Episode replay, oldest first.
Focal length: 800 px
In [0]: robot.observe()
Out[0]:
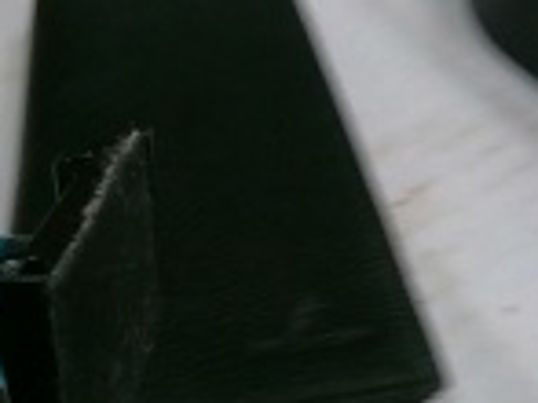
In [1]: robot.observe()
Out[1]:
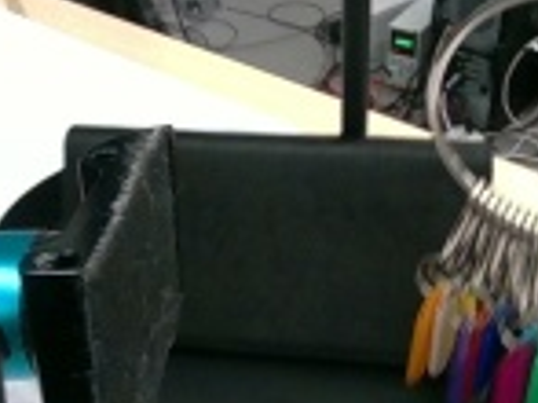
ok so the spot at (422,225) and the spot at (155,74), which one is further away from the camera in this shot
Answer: The spot at (155,74).
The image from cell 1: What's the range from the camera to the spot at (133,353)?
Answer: Approx. 9.1 centimetres.
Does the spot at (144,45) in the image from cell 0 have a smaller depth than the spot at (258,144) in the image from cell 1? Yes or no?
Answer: Yes.
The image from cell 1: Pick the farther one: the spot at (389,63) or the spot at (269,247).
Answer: The spot at (389,63).
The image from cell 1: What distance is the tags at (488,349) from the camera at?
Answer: Approx. 30.0 centimetres.
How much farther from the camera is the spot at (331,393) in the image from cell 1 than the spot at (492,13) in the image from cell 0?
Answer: 5.4 centimetres.
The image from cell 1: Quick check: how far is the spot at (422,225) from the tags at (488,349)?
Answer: Approx. 5.8 centimetres.
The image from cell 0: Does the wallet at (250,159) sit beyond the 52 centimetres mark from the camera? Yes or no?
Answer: No.
